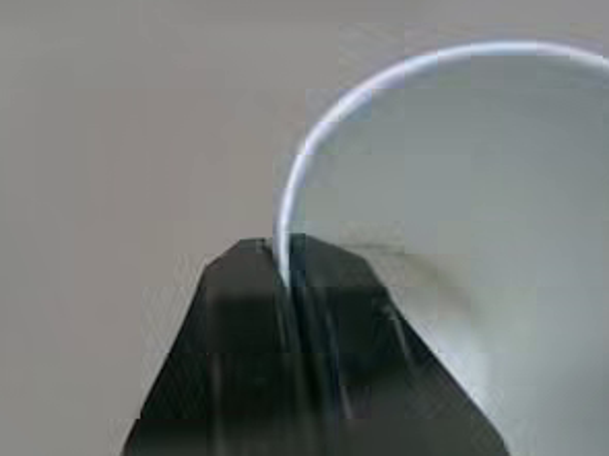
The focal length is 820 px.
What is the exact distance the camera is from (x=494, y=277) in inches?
5.67

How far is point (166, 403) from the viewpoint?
6.8cm

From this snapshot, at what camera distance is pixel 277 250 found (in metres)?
0.087

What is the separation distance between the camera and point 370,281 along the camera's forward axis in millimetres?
82

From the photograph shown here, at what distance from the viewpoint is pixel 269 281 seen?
81 mm

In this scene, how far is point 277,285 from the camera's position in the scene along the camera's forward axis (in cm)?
8.1

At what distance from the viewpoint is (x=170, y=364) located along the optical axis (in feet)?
0.237
